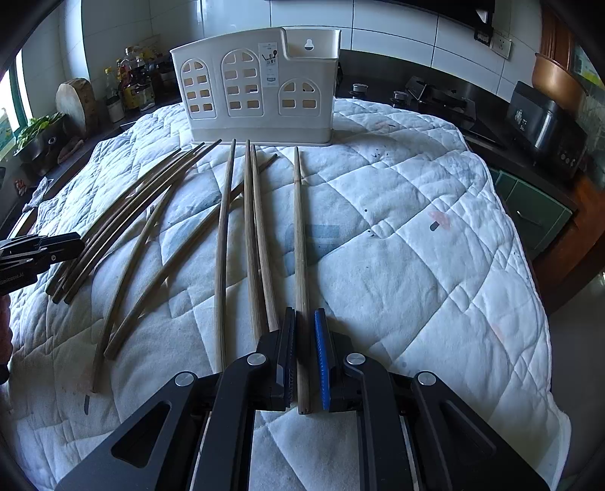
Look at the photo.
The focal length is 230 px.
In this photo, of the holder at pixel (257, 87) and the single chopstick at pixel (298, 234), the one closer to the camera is the single chopstick.
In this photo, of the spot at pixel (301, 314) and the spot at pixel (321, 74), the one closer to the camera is the spot at pixel (301, 314).
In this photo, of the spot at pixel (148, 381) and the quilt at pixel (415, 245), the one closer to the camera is the spot at pixel (148, 381).
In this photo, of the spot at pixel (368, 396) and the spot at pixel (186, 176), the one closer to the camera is the spot at pixel (368, 396).
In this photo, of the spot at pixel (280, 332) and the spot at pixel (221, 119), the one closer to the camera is the spot at pixel (280, 332).
